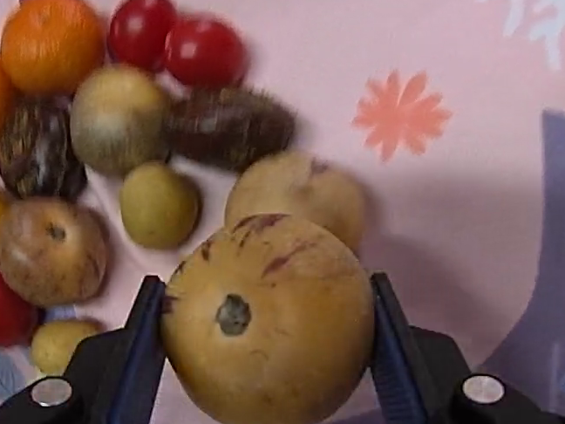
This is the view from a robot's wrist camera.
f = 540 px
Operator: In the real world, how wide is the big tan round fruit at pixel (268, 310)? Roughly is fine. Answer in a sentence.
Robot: The big tan round fruit at pixel (268, 310) measures 43 mm across.
